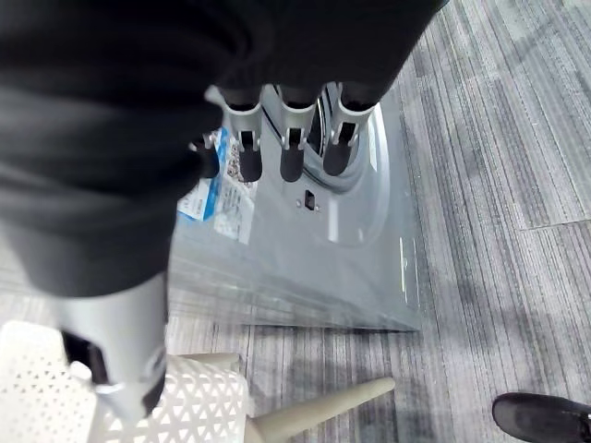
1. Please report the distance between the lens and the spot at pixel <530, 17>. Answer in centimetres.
The spot at pixel <530, 17> sits about 60.1cm away.
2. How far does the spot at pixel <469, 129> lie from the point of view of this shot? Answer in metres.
0.594m from the camera.
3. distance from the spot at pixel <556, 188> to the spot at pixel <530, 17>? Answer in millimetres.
Just about 409mm.
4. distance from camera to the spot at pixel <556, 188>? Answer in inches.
Its depth is about 19.0in.
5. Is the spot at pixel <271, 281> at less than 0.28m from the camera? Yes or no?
Yes
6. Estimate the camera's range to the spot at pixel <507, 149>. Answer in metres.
Roughly 0.543m.
